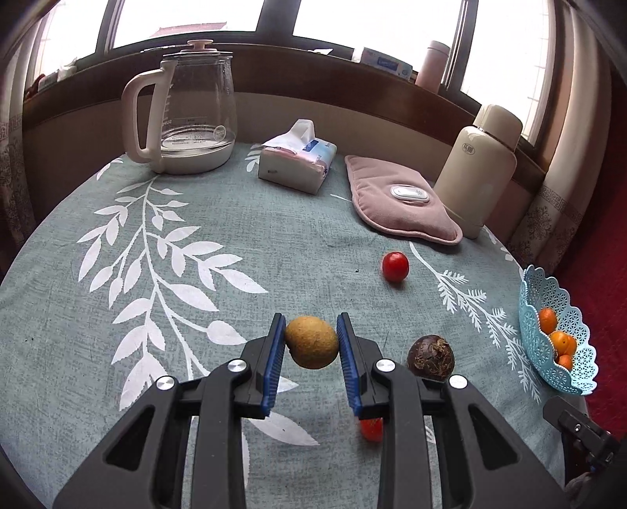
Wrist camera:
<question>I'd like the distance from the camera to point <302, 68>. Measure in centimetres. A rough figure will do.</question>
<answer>39 cm</answer>
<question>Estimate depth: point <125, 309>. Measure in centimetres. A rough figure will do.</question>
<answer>14 cm</answer>
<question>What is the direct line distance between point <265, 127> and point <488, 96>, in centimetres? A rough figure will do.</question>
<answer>75 cm</answer>
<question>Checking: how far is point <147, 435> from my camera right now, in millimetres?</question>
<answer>46 mm</answer>
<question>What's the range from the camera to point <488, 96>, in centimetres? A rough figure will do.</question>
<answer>51 cm</answer>
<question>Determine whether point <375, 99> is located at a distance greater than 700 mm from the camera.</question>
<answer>no</answer>
